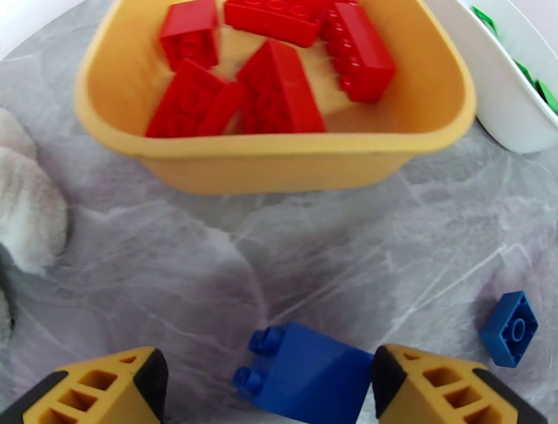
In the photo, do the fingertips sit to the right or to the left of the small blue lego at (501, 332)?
left

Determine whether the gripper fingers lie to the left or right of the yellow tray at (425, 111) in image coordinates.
left

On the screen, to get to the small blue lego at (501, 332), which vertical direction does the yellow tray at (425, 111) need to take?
down

